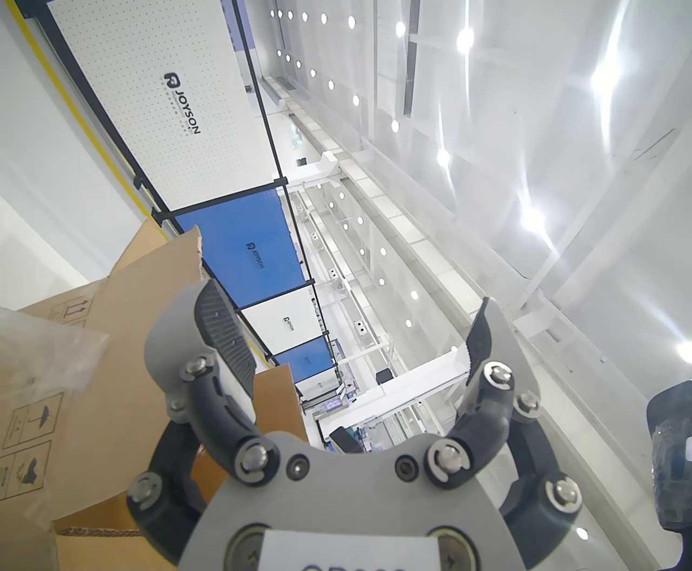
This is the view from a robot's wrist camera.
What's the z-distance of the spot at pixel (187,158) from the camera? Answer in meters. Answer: About 1.988 meters
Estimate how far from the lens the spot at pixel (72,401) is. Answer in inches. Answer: About 6.9 inches
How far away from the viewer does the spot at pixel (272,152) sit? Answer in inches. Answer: About 87.0 inches
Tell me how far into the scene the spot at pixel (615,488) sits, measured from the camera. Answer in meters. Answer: About 4.612 meters
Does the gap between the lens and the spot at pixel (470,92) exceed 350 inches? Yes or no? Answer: No
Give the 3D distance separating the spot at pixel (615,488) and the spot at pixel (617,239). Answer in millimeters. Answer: About 5094 millimeters
